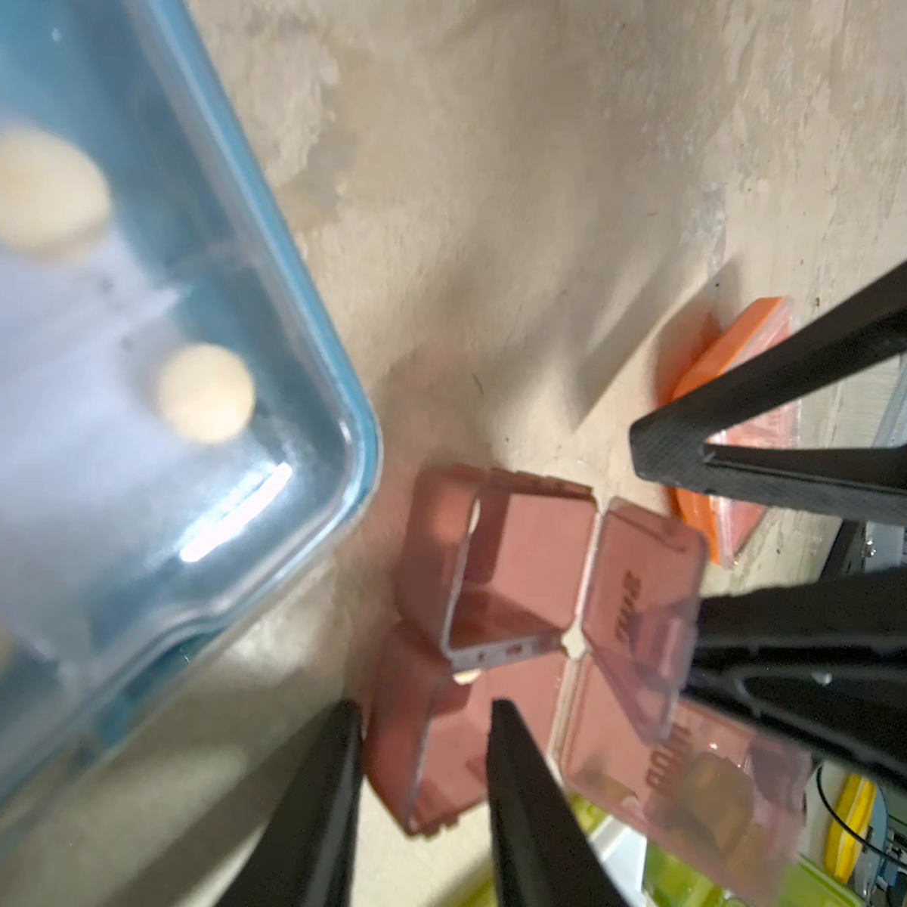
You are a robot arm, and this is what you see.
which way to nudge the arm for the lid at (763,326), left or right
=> Right
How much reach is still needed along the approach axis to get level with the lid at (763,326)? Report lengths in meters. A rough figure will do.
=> About 0.10m
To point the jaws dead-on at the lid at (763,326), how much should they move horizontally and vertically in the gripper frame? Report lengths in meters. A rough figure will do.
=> 0.11m right and 0.05m up
